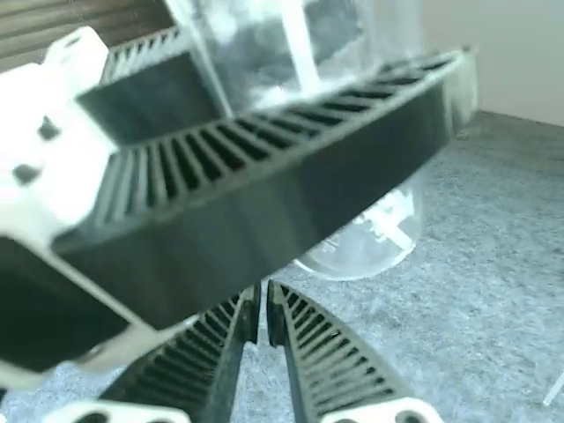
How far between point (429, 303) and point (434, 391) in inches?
2.38

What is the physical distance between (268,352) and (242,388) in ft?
0.088

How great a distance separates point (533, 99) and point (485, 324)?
284mm

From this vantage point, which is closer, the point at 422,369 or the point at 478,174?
the point at 422,369

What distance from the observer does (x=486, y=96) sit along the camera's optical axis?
0.448 meters

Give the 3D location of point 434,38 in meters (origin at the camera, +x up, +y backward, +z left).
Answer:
(0.196, -0.452, -0.162)

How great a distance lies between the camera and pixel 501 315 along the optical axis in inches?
10.05

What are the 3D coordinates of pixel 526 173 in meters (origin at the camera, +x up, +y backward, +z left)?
(0.035, -0.362, -0.213)

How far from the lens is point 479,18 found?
40.9 centimetres

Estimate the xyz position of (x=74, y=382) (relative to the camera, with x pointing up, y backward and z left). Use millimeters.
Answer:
(-110, -255, 140)

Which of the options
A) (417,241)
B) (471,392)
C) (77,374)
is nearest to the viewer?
(471,392)

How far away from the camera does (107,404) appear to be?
2.83 inches

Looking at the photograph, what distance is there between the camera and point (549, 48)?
0.382 m

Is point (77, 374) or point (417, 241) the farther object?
point (417, 241)

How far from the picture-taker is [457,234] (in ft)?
1.028

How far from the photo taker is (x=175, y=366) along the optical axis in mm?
89

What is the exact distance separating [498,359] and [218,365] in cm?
20.4

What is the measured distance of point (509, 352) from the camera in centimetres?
23.5

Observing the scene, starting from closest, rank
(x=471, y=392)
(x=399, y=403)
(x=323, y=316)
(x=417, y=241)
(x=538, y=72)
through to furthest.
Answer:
(x=399, y=403) → (x=323, y=316) → (x=471, y=392) → (x=417, y=241) → (x=538, y=72)

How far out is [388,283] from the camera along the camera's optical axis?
28.5 centimetres

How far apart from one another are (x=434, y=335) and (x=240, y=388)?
124 mm

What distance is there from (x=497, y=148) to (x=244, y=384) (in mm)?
326

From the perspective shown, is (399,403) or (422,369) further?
(422,369)
